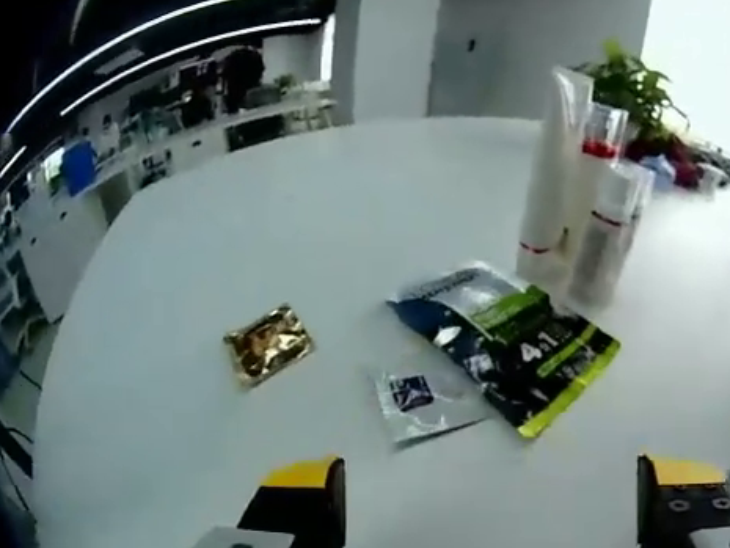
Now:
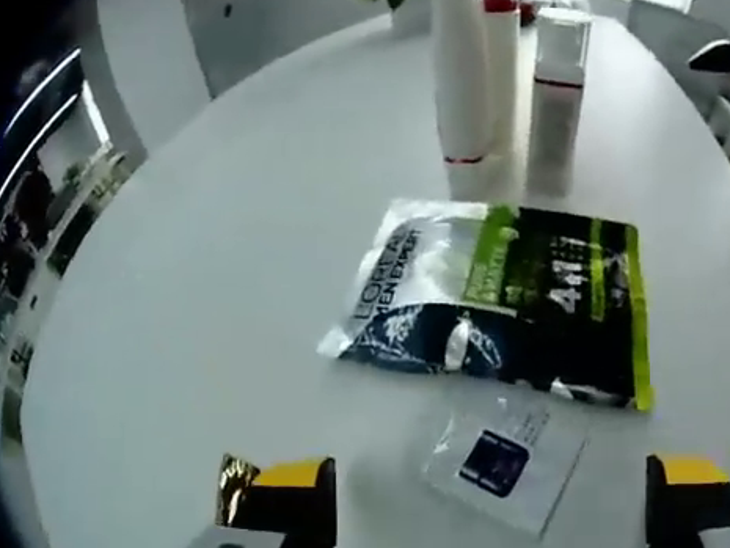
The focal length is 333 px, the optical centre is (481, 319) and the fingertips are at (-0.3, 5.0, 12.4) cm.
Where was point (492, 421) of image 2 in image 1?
[433, 377]
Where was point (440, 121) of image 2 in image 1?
[523, 214]
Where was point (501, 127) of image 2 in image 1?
[571, 241]
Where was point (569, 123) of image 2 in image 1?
[602, 250]
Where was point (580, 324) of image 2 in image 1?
[527, 369]
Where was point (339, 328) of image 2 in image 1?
[399, 292]
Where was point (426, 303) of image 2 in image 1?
[449, 307]
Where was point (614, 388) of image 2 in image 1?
[517, 412]
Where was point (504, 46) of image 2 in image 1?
[590, 181]
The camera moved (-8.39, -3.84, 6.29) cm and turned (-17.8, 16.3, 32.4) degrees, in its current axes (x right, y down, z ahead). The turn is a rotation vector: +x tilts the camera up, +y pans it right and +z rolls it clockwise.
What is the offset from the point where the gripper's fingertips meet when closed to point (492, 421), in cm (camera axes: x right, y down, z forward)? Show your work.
Match in image 1: (433, 377)
Lens distortion: small
Corrected for the turn = (433, 377) rotated by (17.8, -16.3, -32.4) degrees = (348, 323)
Parallax in x = 348 − 492 = -144 px
Pixels from centre = 348 − 481 = -133 px
Depth = (focal length × move right − pixels from centre × move ahead) / parallax = (333 × (-8.39) − (-133) × 6.29) / (-144) = (-2793.87 − (-836.57)) / (-144) = -1957.3 / (-144) = 13.6 cm
Right of the camera ≈ 0.5 cm
Down from the camera ≈ 4.3 cm
Offset = (right, down, depth) − fingertips = (0.5, 4.3, 13.6) − (-0.3, 5.0, 12.4) = (0.8, -0.7, 1.2) cm
Between the fingers? maybe
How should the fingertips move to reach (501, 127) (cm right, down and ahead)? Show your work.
Match in image 1: (571, 241)
Lens distortion: large, but it mostly cancels out here
Corrected for the turn = (571, 241) rotated by (17.8, -16.3, -32.4) degrees = (390, 111)
Parallax in x = 390 − 501 = -111 px
Pixels from centre = 390 − 481 = -91 px
Depth = (focal length × move right − pixels from centre × move ahead) / parallax = (333 × (-8.39) − (-91) × 6.29) / (-111) = (-2793.87 − (-572.39)) / (-111) = -2221.48 / (-111) = 20.0 cm
Right of the camera ≈ 1.3 cm
Down from the camera ≈ -13.1 cm
Offset = (right, down, depth) − fingertips = (1.3, -13.1, 20.0) − (-0.3, 5.0, 12.4) = (1.6, -18.1, 7.6) cm
Between the fingers? no
